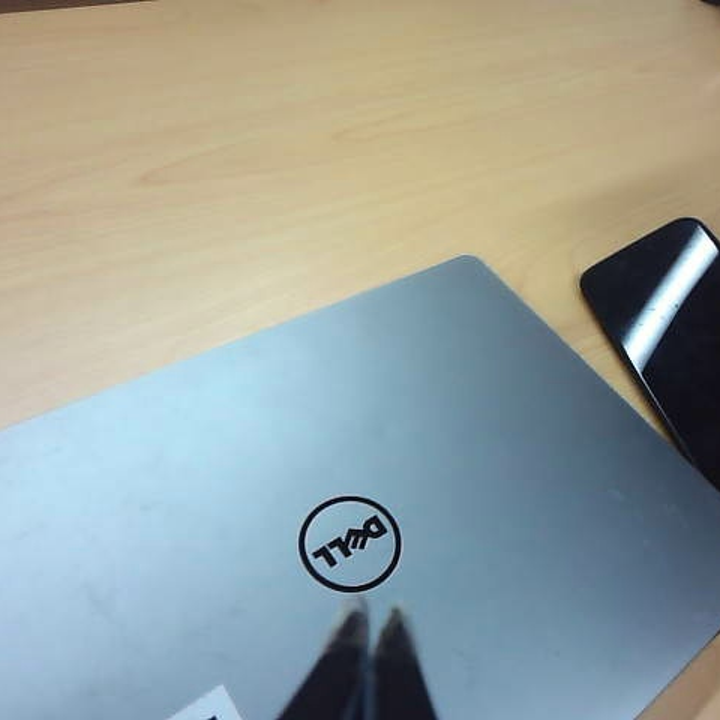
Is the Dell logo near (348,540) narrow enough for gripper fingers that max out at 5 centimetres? Yes
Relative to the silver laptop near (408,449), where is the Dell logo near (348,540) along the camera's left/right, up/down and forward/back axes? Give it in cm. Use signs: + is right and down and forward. [-2.2, 3.2, -3.4]
